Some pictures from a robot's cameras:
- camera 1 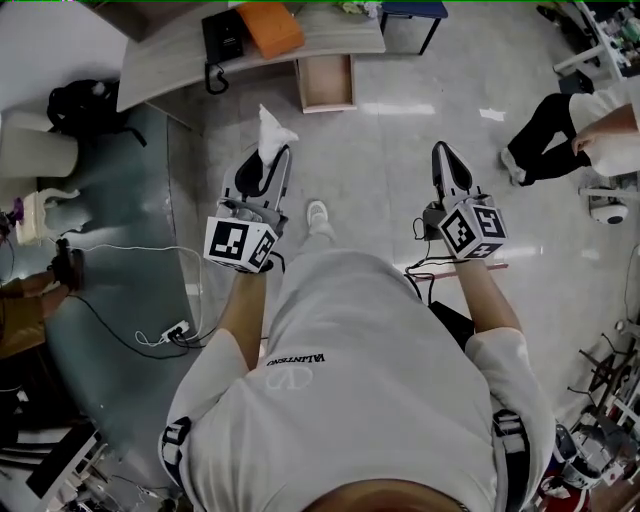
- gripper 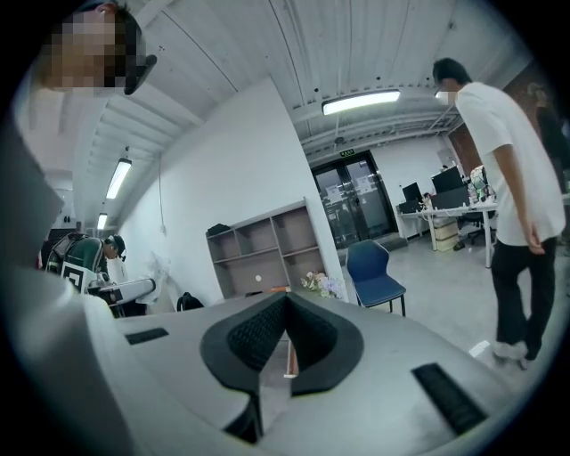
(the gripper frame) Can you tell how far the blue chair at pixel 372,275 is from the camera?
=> 118 centimetres
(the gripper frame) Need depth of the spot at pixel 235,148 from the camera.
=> 112 centimetres
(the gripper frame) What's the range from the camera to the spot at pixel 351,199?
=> 336 centimetres
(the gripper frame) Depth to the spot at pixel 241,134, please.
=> 110 centimetres
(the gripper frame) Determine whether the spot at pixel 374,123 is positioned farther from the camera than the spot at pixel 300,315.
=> yes
